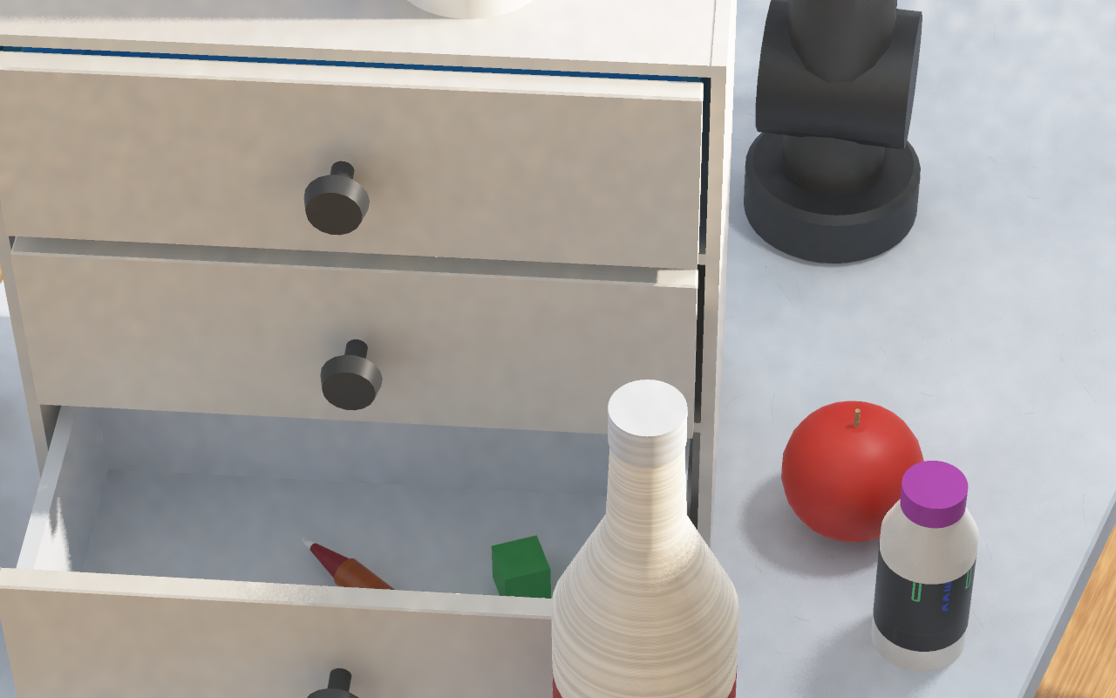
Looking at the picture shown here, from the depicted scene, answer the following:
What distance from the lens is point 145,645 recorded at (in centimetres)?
138.7

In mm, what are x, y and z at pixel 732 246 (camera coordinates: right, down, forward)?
(95, -55, 1672)

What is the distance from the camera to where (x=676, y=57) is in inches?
50.30

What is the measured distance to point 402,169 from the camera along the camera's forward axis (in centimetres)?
131.2

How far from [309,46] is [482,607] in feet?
0.85

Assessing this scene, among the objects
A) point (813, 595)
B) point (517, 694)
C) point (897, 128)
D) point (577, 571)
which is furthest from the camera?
point (897, 128)

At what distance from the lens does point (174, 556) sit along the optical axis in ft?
4.94

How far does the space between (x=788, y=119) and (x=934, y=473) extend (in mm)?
273

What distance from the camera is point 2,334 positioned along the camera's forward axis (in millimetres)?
1630

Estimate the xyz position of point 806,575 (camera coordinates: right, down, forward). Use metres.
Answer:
(0.121, 0.110, 1.504)

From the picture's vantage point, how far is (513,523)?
1518mm

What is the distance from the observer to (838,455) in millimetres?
1478

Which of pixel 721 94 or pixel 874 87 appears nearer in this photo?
pixel 721 94

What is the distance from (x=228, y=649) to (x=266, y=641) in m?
0.02

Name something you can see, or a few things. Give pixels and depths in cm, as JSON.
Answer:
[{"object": "bottle", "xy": [925, 571], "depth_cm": 141.0}]

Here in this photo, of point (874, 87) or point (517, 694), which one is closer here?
point (517, 694)

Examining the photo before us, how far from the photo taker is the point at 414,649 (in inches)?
54.06

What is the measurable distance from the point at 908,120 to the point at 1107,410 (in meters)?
0.19
